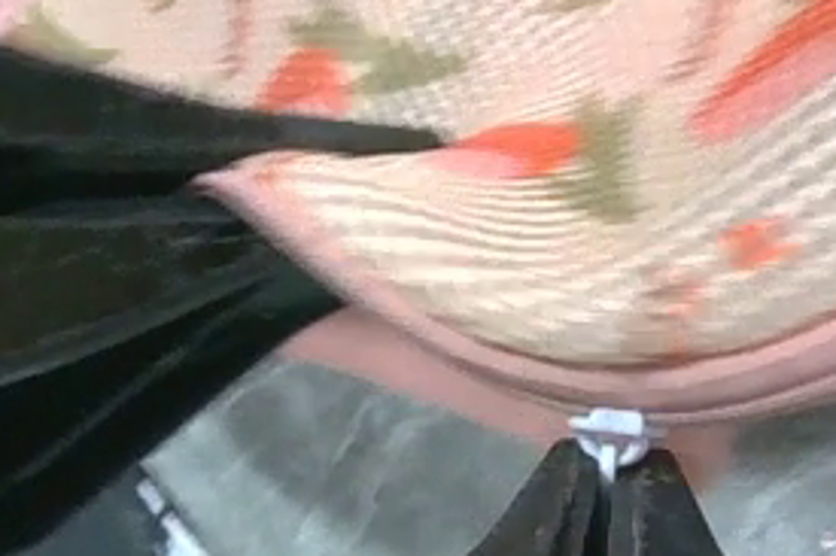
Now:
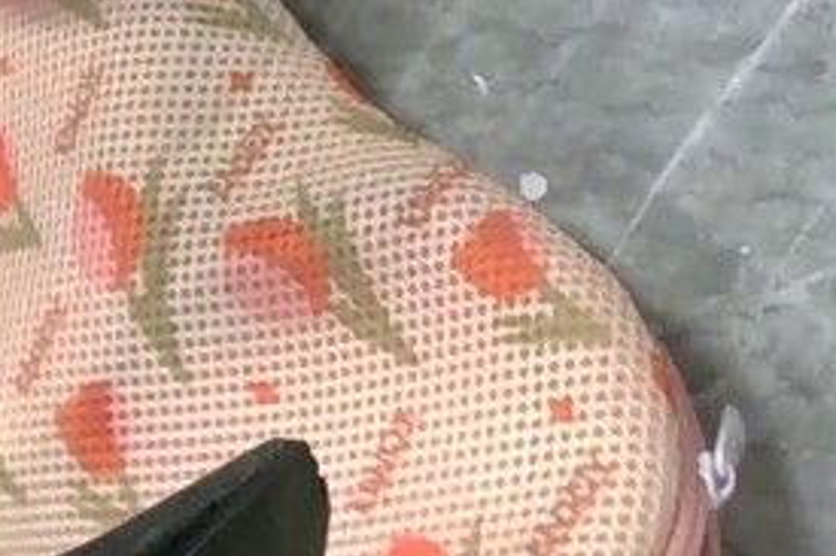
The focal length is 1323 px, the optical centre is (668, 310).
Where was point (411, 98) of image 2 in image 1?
out of view
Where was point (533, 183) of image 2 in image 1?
out of view
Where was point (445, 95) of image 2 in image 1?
out of view
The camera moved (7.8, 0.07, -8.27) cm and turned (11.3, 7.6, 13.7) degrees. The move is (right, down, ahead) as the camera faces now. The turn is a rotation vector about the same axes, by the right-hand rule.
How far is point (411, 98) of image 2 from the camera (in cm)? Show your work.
Same point in image 1: out of view, so can't triangulate
Estimated depth: about 31.9 cm
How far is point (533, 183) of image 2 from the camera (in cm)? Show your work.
Same point in image 1: out of view, so can't triangulate
Estimated depth: about 30.0 cm
